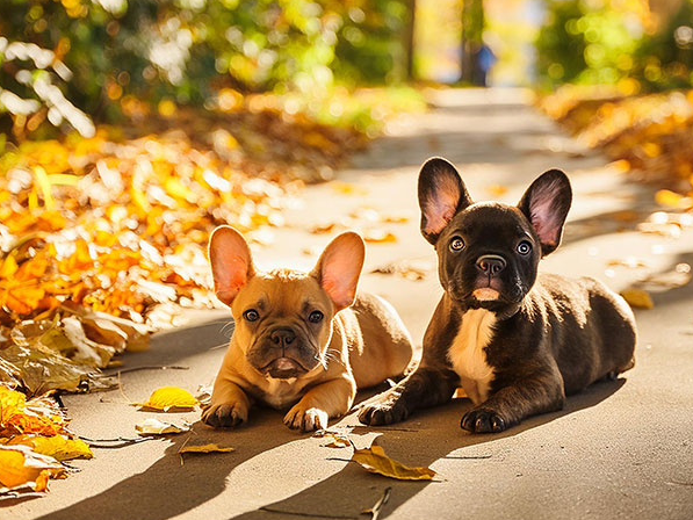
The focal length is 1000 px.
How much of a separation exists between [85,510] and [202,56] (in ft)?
35.5

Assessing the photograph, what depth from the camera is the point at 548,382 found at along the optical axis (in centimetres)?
424

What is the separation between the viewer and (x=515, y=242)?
4076mm

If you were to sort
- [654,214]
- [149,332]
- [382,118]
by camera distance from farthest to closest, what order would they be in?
1. [382,118]
2. [654,214]
3. [149,332]

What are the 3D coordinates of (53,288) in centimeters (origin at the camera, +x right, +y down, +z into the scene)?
(-159, 15, 549)

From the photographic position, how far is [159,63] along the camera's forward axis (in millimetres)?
11679

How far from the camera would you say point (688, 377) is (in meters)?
4.87

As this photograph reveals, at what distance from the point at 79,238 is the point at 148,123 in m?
6.13

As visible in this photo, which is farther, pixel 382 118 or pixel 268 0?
pixel 382 118

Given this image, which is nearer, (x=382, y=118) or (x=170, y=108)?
(x=170, y=108)

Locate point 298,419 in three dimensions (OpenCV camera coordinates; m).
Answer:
(-0.19, 0.65, 4.08)

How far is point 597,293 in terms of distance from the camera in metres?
4.96

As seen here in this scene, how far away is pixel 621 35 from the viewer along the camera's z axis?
1297 inches

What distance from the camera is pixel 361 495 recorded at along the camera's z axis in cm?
339

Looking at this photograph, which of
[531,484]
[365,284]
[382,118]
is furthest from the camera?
[382,118]

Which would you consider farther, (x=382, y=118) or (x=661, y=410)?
(x=382, y=118)

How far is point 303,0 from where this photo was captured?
58.5ft

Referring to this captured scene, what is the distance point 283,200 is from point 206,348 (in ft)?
15.6

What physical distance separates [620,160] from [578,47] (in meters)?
23.6

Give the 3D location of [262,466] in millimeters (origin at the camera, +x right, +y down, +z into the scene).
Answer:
(-306, 755, 3683)

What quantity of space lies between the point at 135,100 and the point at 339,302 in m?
9.30

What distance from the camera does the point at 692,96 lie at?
17.0m

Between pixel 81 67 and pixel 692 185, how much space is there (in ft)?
21.7
